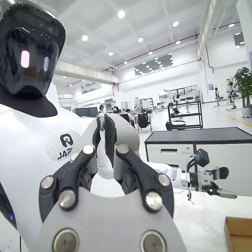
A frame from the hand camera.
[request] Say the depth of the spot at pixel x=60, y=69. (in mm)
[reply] 4282 millimeters
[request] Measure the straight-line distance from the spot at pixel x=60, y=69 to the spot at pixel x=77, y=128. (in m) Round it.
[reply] 5.26 meters
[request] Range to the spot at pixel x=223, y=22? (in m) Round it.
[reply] 3.72 meters
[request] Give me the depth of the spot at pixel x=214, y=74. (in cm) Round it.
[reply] 444 centimeters
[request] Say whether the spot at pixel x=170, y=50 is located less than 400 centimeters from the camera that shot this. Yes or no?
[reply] no
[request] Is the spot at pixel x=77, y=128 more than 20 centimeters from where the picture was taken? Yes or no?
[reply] yes
